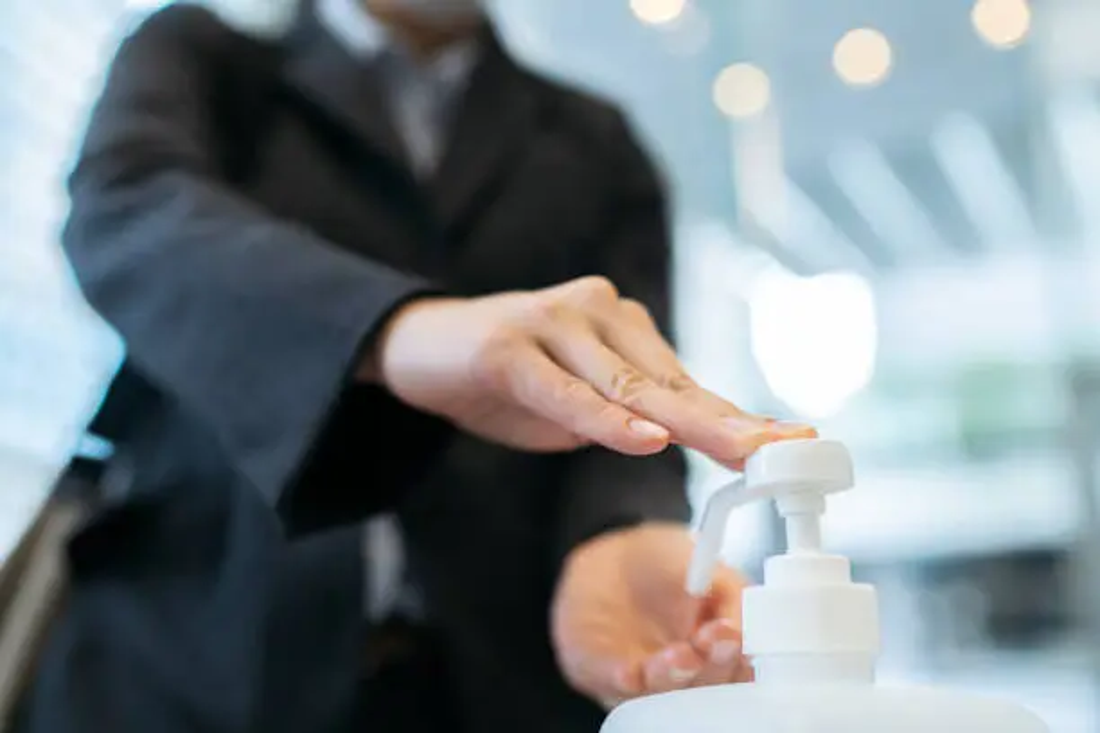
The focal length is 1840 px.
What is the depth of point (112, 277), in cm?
70.5
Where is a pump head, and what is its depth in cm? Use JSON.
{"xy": [800, 577], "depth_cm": 56.3}
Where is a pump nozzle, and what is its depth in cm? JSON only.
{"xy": [782, 485], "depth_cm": 55.4}
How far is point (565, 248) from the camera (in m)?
0.817
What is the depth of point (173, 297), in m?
0.686
